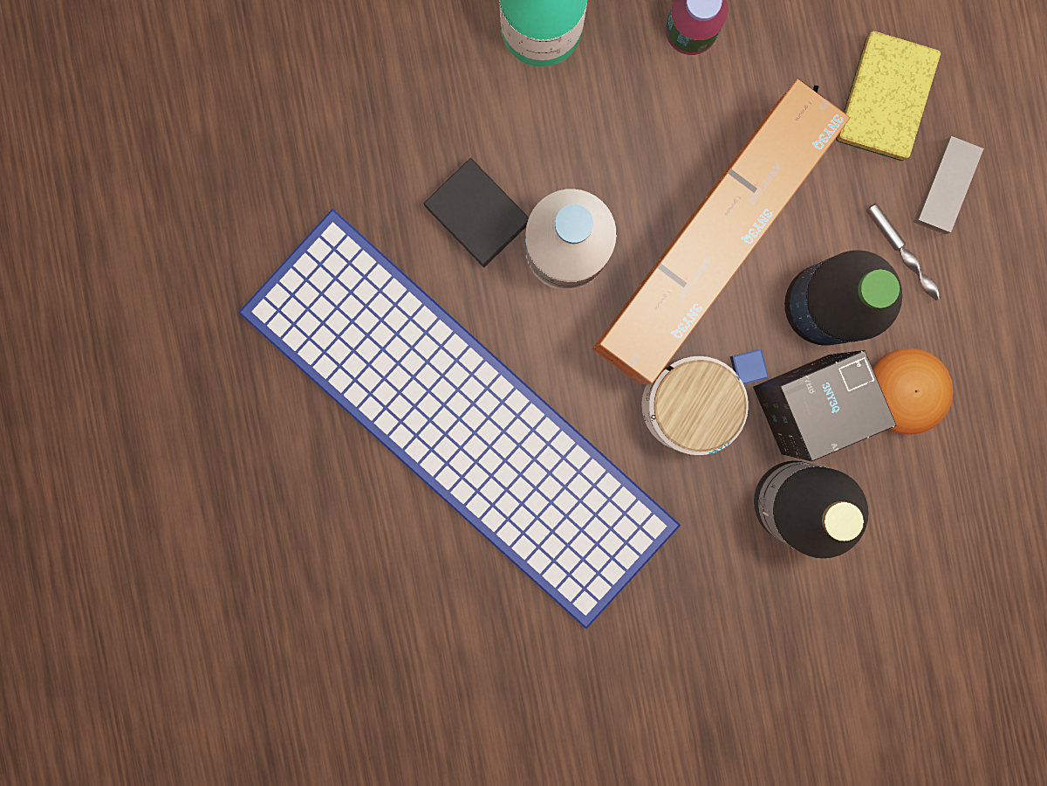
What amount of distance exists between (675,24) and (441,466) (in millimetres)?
452

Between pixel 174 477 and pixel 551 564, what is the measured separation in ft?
1.179

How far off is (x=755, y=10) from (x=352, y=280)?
450 millimetres

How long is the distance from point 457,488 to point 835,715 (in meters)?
0.409

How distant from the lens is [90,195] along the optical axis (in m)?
1.952

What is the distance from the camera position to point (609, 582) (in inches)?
76.30

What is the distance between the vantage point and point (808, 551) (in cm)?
175.8

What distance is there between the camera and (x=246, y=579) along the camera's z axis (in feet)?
6.404

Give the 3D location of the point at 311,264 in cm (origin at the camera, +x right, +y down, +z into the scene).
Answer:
(-19.5, -11.8, 193.5)

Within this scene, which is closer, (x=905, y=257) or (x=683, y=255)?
(x=683, y=255)

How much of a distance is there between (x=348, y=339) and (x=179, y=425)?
178mm

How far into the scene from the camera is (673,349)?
175.6 cm

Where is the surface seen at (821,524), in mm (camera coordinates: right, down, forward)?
(238, 105, 1678)

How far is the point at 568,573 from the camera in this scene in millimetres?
1938

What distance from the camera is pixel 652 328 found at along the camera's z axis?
1756 mm

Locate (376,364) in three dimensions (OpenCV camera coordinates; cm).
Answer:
(-13.5, -2.6, 193.5)

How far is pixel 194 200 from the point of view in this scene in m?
1.952

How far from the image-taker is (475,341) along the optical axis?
1938 millimetres

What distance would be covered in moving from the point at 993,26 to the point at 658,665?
0.669 meters
